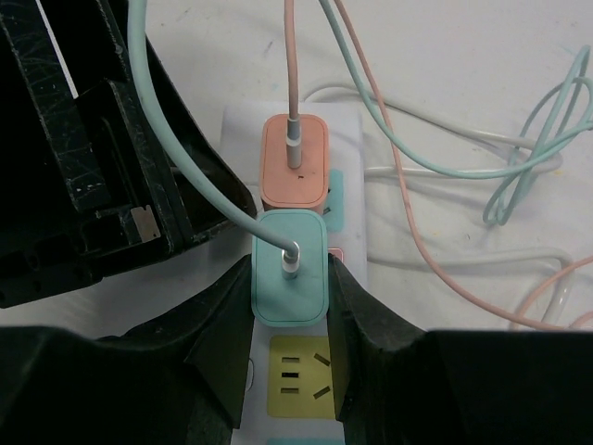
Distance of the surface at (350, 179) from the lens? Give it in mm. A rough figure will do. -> 188
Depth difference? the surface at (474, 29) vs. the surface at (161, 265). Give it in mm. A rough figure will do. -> 85
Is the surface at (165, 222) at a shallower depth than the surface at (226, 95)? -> Yes.
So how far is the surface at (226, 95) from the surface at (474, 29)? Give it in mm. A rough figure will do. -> 202
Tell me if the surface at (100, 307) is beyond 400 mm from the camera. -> No.
